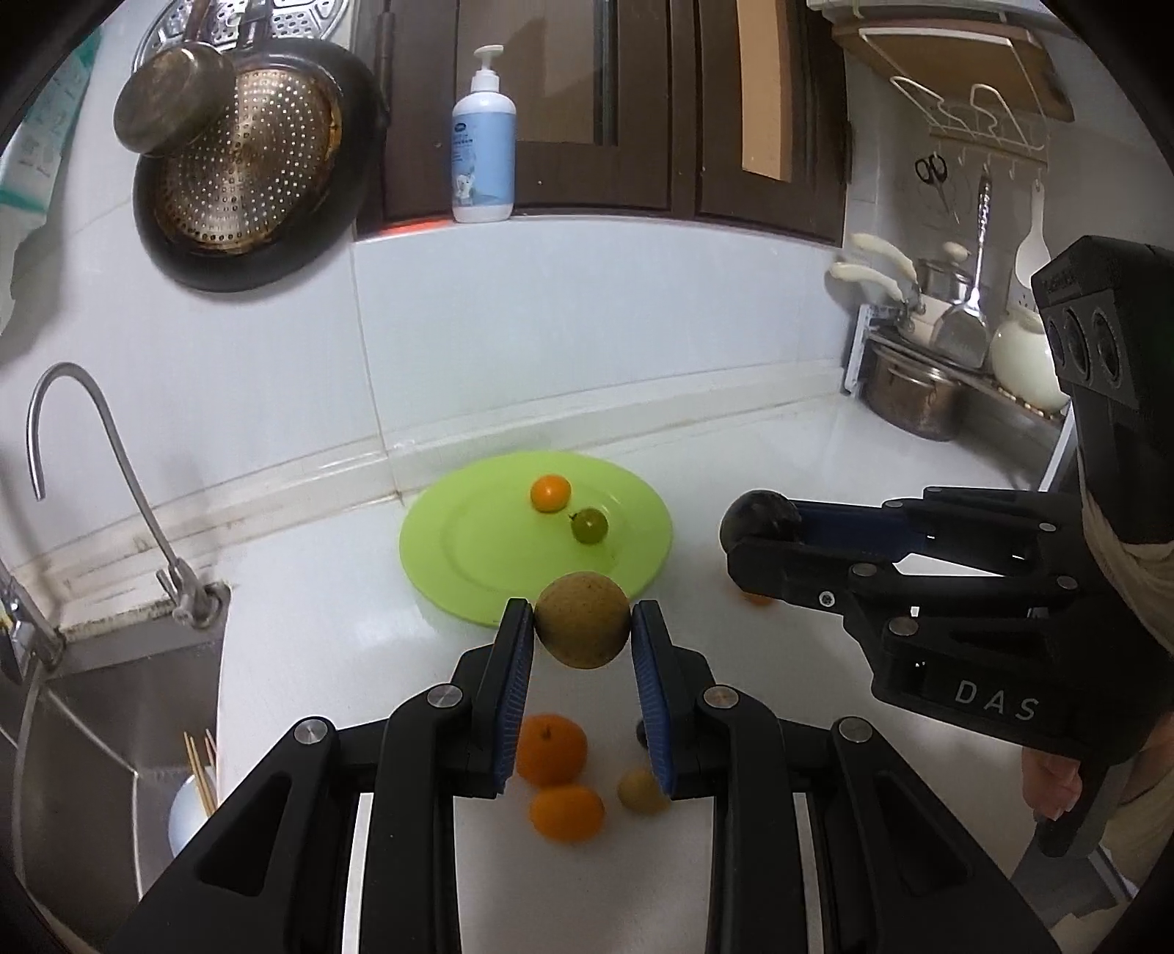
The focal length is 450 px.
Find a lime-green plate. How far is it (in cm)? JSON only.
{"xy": [469, 543], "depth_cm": 35.5}
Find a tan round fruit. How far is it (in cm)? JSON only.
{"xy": [582, 621], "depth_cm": 11.4}
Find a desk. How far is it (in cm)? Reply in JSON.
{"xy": [316, 646], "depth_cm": 26.8}
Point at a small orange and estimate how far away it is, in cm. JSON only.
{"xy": [551, 492], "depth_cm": 37.9}
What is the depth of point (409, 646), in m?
0.276
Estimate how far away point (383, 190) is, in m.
0.329
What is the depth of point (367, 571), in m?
0.334
